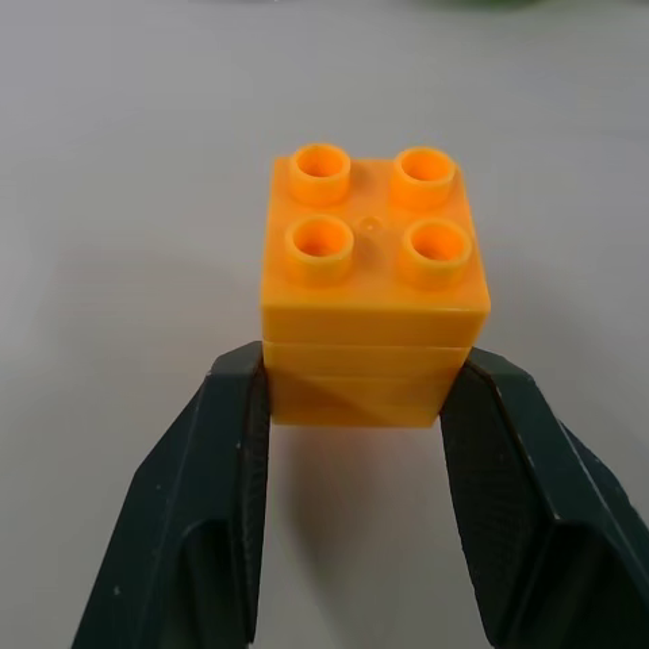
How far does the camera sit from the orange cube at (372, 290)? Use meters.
Approximately 0.076 m.
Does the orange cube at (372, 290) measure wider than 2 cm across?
yes
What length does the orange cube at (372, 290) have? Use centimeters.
My estimate is 4.8 cm.
